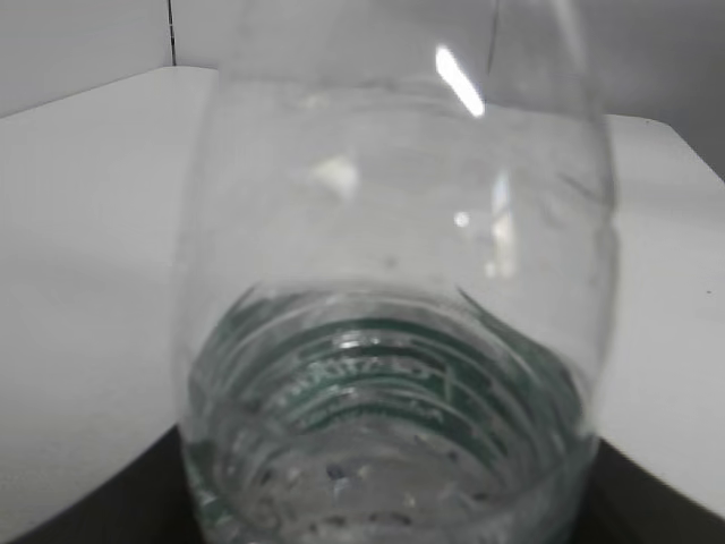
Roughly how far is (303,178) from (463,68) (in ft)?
0.920

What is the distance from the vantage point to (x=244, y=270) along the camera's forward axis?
1.026 ft

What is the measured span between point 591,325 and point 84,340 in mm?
244

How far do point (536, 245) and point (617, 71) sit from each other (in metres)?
0.319

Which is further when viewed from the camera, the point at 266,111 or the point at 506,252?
the point at 266,111

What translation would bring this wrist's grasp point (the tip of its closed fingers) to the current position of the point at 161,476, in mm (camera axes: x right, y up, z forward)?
(-32, 3, -38)

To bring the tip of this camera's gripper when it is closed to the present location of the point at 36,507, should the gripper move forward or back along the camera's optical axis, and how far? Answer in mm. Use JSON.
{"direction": "forward", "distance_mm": 48}

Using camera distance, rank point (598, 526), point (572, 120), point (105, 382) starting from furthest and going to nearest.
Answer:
point (572, 120) > point (105, 382) > point (598, 526)

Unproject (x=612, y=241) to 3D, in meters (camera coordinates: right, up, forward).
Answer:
(0.164, 0.008, 0.369)

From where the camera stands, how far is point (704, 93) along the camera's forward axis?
56.8cm

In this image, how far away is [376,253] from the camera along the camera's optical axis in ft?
1.118

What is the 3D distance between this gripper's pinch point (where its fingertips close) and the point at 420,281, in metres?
0.201

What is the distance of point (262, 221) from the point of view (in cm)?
36.2

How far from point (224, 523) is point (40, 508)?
0.102m

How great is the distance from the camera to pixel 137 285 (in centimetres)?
27.3

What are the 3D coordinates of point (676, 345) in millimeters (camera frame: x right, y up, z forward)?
(144, -42, 258)

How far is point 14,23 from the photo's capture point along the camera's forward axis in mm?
472

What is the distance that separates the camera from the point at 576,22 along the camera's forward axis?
22.59 inches

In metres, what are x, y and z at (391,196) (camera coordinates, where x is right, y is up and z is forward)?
(0.021, 0.041, 0.404)

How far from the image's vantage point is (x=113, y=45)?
0.596m

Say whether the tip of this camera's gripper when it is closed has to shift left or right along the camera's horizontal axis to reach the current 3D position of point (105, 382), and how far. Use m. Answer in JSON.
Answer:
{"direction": "left", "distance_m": 0.101}

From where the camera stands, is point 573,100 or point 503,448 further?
point 573,100

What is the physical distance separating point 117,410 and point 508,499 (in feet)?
0.489

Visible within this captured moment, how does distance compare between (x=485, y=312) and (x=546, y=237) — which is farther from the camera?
(x=546, y=237)

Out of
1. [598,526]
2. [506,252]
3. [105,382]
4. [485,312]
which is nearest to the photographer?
[598,526]

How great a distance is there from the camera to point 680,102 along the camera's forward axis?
1.897ft

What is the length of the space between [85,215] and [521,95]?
18.16 inches
